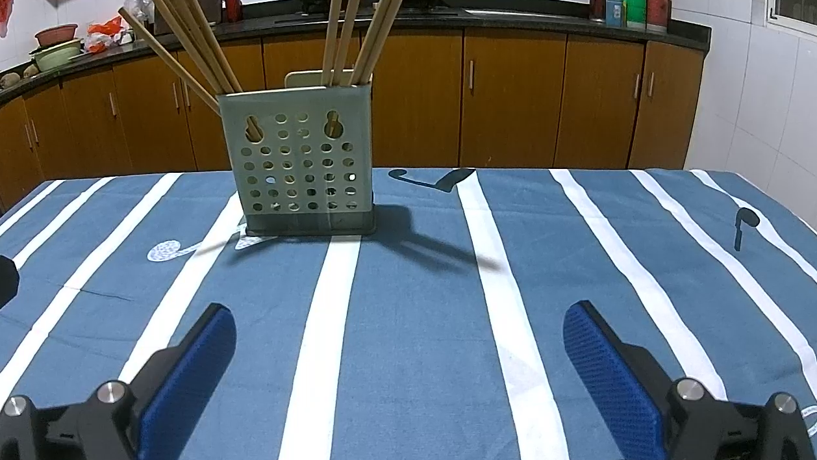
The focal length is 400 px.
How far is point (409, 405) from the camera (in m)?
0.215
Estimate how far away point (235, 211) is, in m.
0.416
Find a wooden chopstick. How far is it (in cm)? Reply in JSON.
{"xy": [339, 67], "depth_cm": 30.3}
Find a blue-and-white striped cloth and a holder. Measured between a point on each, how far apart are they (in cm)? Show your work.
Blue-and-white striped cloth: pixel (401, 443), depth ≈ 19.2 cm
Holder: pixel (304, 182), depth ≈ 35.4 cm
Offset across the image ≈ 17.4 cm
Depth offset = 35.4 − 19.2 = 16.2 cm
Straight-line distance = √(offset across the image² + depth offset²) = √(17.4² + 16.2²) = 23.8 cm
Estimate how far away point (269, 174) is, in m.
0.348
